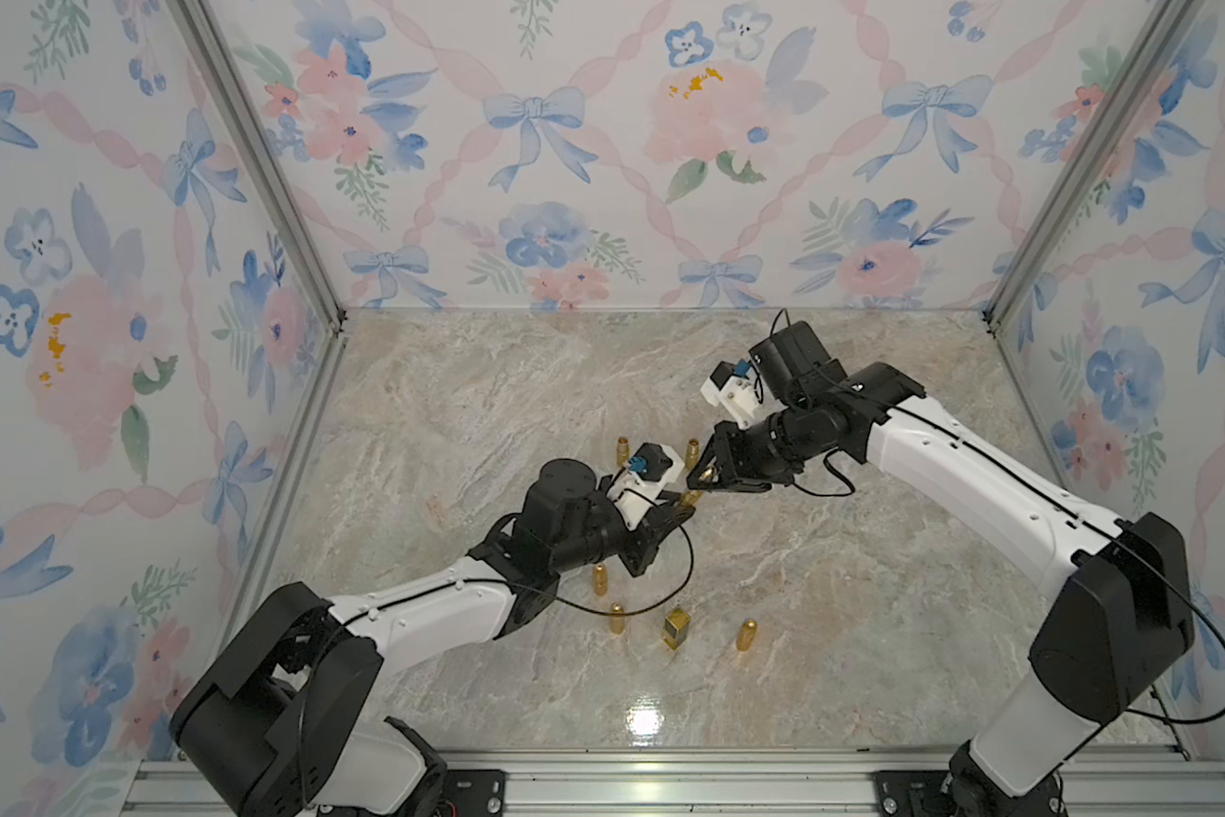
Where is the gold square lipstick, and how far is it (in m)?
(676, 624), 0.825 m
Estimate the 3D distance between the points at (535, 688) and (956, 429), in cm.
57.5
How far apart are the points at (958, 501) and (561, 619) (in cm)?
53.4
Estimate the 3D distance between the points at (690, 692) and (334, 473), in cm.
59.3
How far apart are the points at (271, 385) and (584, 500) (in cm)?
67.9
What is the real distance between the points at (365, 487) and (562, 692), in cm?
41.6
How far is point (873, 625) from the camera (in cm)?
89.1
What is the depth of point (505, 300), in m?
1.249
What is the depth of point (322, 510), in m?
0.992
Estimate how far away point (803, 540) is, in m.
0.965
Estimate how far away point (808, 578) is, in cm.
92.8
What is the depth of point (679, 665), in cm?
85.9
